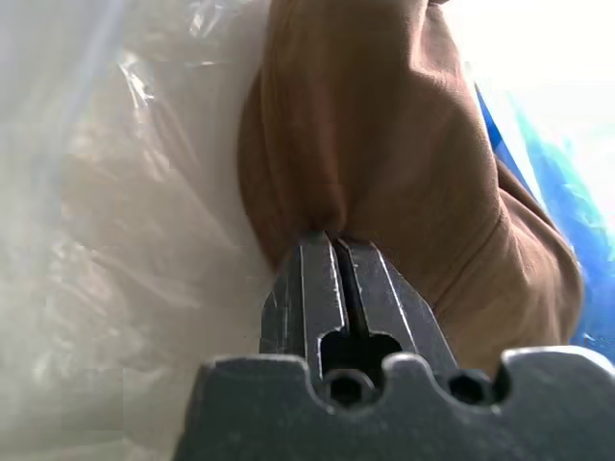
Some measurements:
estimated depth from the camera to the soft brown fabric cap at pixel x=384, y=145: 96 mm.
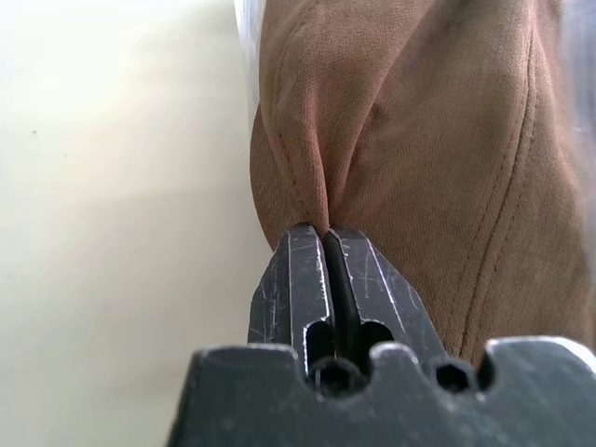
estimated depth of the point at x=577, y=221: 104 mm.
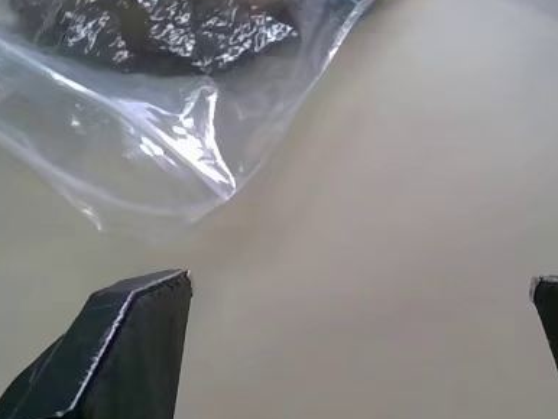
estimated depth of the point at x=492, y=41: 250 mm.
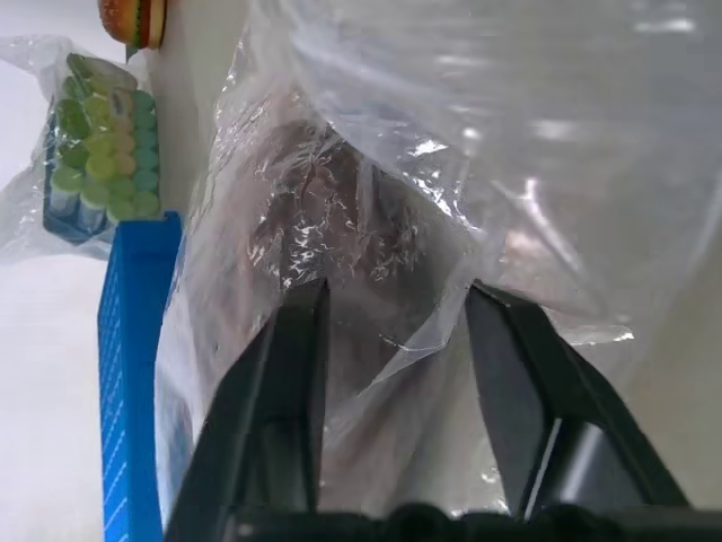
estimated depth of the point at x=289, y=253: 126 mm.
